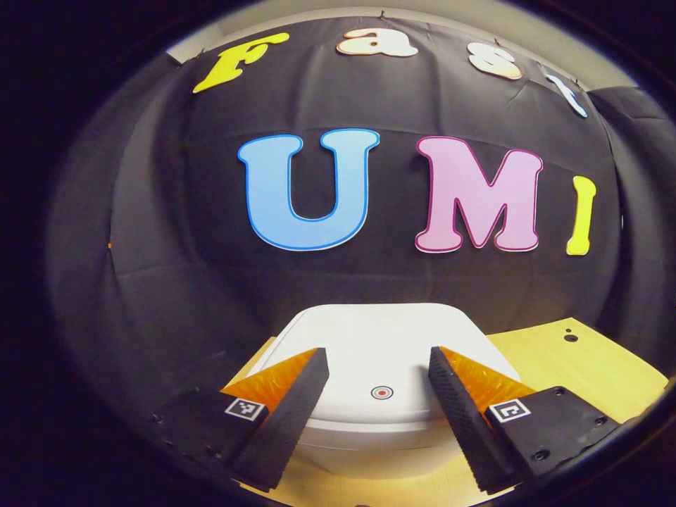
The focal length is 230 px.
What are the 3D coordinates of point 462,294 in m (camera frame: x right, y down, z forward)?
(0.325, 0.124, 0.517)

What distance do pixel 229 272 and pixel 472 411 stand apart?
2.112 ft

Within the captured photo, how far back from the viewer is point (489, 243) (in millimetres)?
462

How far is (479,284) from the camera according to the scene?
49.9cm

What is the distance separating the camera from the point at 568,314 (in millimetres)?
463

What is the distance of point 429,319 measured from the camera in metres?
0.228

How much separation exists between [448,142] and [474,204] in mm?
179

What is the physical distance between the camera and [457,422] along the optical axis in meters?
0.063

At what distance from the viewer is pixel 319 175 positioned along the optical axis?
47.5 centimetres

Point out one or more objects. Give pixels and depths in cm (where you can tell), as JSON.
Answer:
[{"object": "wood desktop", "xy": [585, 366]}, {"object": "bin lid", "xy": [382, 338], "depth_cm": 20.1}]

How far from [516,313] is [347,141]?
28.50 inches

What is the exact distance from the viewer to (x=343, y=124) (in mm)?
437

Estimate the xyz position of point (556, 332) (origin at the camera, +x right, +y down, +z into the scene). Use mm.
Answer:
(722, 308, 441)

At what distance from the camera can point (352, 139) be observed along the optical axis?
1.442ft

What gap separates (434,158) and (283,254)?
0.437 m

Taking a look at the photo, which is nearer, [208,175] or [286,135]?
[286,135]

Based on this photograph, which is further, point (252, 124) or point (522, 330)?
point (522, 330)

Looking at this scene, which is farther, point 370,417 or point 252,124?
point 252,124
